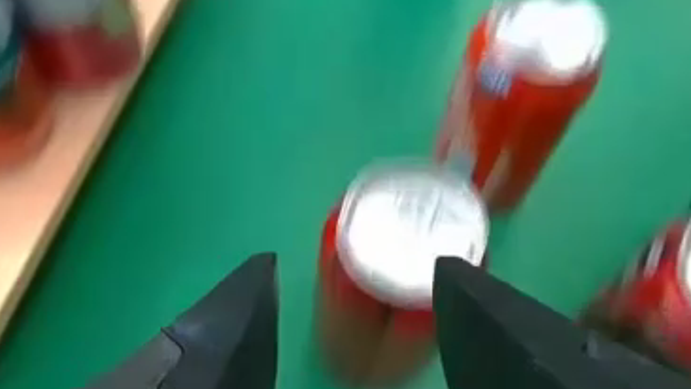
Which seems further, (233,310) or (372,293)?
(372,293)

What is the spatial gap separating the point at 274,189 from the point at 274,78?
9.3 cm

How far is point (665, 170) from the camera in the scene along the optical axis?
1.358ft

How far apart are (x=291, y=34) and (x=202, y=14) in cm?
7.0

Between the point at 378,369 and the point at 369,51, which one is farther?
the point at 369,51

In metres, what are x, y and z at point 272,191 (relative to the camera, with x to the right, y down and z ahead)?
(-0.045, -0.002, 0.374)

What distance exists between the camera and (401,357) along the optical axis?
0.252 m

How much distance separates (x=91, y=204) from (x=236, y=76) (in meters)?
0.134

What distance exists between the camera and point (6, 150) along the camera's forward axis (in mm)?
295

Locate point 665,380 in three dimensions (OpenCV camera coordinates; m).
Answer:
(0.033, 0.019, 0.066)

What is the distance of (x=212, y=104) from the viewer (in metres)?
0.406

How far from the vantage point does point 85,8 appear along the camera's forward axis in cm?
29.1

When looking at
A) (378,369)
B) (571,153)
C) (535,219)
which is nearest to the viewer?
(378,369)

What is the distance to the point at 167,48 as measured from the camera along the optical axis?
43.0cm

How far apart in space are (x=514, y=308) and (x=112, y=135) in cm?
35.1

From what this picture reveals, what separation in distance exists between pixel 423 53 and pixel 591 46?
173 mm

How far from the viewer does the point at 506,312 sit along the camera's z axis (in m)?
0.083

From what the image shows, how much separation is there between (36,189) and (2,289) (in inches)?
2.19

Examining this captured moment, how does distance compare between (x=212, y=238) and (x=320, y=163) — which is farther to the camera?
(x=320, y=163)

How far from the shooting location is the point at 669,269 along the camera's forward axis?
0.235 metres

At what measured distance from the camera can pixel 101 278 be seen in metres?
0.333

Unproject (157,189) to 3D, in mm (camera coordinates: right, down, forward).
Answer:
(-115, -3, 366)

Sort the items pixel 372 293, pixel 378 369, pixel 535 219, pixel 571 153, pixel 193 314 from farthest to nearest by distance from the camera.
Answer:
pixel 571 153, pixel 535 219, pixel 378 369, pixel 372 293, pixel 193 314
